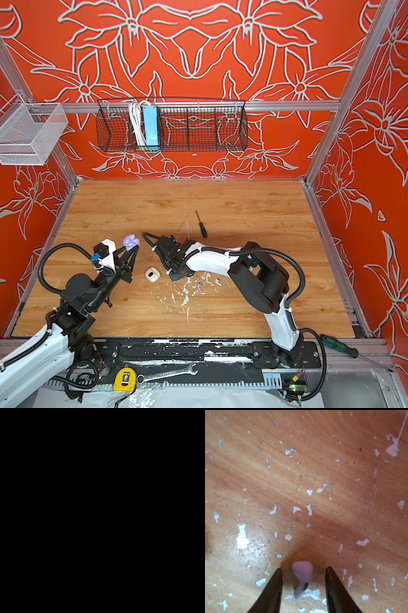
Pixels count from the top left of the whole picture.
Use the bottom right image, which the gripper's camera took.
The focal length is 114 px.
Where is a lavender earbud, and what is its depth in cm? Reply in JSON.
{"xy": [302, 574], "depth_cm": 9.6}
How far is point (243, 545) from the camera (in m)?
0.093
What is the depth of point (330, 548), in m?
0.098
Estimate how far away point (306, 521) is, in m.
0.094
